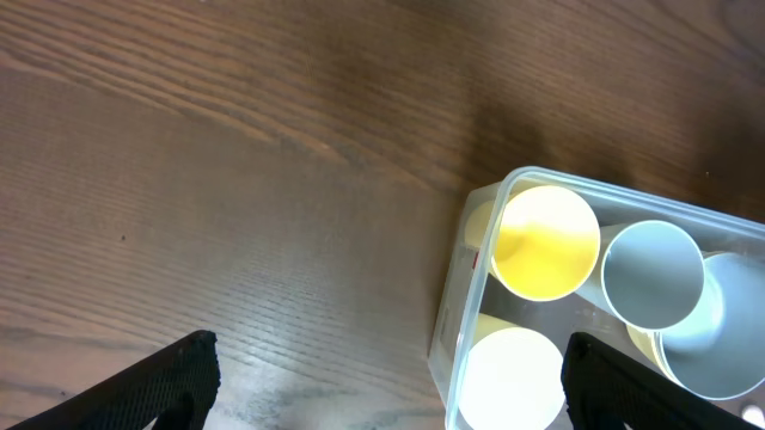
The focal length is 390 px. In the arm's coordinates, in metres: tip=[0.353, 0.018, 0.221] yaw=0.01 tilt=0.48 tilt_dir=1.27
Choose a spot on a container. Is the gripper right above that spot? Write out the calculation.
Container: pixel (721, 232)
Spot straight below the gripper: (341, 254)
Offset right in the image ≈ 0.261 m
Offset up in the image ≈ 0.022 m
Image right, in the arm's axes = (cos(yaw), sin(yaw)) = (cos(0.01), sin(0.01)) = (1.000, 0.010)
Image up, in the arm's axes = (-sin(yaw), cos(yaw)) = (-0.010, 1.000)
Move = offset right × image right + offset up × image up = 0.261 × (1.000, 0.010) + 0.022 × (-0.010, 1.000) = (0.261, 0.025) m
Goal = tip + move = (0.353, 0.018) + (0.261, 0.025) = (0.614, 0.043) m
Distance to move = √(0.261² + 0.025²) = 0.262 m
Lined up (within 0.02 m)? 0.262 ≥ 0.02, so no
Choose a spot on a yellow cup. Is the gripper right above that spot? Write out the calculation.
Yellow cup: pixel (548, 239)
Spot straight below the gripper: (341, 254)
Offset right in the image ≈ 0.158 m
Offset up in the image ≈ 0.014 m
Image right, in the arm's axes = (cos(yaw), sin(yaw)) = (cos(0.01), sin(0.01)) = (1.000, 0.010)
Image up, in the arm's axes = (-sin(yaw), cos(yaw)) = (-0.010, 1.000)
Move = offset right × image right + offset up × image up = 0.158 × (1.000, 0.010) + 0.014 × (-0.010, 1.000) = (0.158, 0.016) m
Goal = tip + move = (0.353, 0.018) + (0.158, 0.016) = (0.511, 0.034) m
Distance to move = √(0.158² + 0.016²) = 0.159 m
Lined up (within 0.02 m)? 0.159 ≥ 0.02, so no
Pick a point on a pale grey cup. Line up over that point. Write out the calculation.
Pale grey cup: pixel (643, 284)
Spot straight below the gripper: (341, 254)
Offset right in the image ≈ 0.230 m
Offset up in the image ≈ -0.019 m
Image right, in the arm's axes = (cos(yaw), sin(yaw)) = (cos(0.01), sin(0.01)) = (1.000, 0.010)
Image up, in the arm's axes = (-sin(yaw), cos(yaw)) = (-0.010, 1.000)
Move = offset right × image right + offset up × image up = 0.230 × (1.000, 0.010) + (-0.019) × (-0.010, 1.000) = (0.230, -0.017) m
Goal = tip + move = (0.353, 0.018) + (0.230, -0.017) = (0.583, 0.001) m
Distance to move = √(0.230² + (-0.017)²) = 0.231 m
Lined up before moving (within 0.02 m)? 0.231 ≥ 0.02, so no
